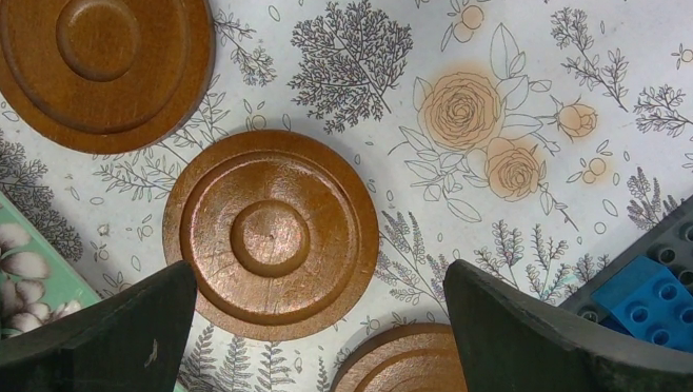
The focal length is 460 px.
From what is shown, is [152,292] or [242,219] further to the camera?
[242,219]

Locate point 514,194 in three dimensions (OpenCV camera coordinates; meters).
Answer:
(0.085, -0.001, 0.237)

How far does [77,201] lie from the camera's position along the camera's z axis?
0.232 m

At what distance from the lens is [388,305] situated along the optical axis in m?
0.245

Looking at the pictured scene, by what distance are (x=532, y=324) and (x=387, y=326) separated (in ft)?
0.539

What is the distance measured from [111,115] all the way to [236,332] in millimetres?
126

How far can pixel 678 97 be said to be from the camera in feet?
0.757

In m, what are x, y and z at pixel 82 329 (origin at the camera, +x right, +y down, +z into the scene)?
(-0.051, 0.026, 0.083)

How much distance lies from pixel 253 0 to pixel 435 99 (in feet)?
0.327

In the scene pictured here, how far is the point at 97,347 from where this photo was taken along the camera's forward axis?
8.1 cm

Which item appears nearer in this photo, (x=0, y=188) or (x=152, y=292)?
(x=152, y=292)

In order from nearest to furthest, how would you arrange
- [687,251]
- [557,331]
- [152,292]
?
[557,331], [152,292], [687,251]

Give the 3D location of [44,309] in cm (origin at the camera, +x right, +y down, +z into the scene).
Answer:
(-16.5, 6.2, 23.7)

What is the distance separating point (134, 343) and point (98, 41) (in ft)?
0.573

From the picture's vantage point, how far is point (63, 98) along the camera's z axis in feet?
0.704

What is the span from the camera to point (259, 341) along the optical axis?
0.248 m

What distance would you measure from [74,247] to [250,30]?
14.8 cm

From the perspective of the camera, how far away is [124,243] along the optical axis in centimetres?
23.6

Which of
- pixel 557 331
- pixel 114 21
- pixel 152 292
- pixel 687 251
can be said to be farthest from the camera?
pixel 687 251

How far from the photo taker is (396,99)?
0.746ft

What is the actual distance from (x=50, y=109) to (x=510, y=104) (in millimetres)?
225

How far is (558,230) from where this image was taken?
0.789 feet

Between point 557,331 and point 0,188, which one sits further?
point 0,188
